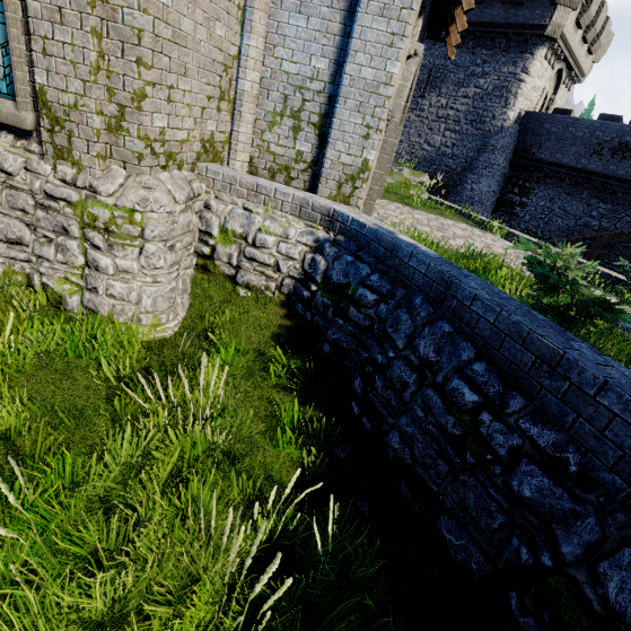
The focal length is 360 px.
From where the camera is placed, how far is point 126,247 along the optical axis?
18.3 feet

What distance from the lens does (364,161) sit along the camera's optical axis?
7.20m

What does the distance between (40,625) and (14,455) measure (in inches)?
69.9

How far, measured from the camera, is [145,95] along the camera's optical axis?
4.97m

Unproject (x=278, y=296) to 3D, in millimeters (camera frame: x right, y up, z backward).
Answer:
(-647, 336, -6311)

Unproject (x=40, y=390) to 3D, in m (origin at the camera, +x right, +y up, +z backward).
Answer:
(-3.54, -0.96, -4.68)

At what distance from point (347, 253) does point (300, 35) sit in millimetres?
4491

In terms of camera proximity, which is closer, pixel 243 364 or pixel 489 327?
pixel 489 327

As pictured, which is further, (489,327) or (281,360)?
(281,360)

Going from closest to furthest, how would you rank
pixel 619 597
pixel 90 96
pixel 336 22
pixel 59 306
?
pixel 619 597 → pixel 90 96 → pixel 59 306 → pixel 336 22

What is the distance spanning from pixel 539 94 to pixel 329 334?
27.4 meters

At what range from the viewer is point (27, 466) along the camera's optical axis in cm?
380

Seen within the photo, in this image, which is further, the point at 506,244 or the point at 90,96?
the point at 506,244

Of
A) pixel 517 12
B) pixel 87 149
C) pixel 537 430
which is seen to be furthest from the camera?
pixel 517 12

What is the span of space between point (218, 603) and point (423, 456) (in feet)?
7.53

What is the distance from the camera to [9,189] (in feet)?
18.7

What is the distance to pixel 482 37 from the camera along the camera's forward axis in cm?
2253

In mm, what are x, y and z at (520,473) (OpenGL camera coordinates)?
(1709, -1313, -3002)

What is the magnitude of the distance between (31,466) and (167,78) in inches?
209

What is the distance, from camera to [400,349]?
4.35m

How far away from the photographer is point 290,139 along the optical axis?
7550 mm

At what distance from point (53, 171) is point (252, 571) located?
20.0 feet

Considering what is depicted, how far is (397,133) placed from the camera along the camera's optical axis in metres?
11.0
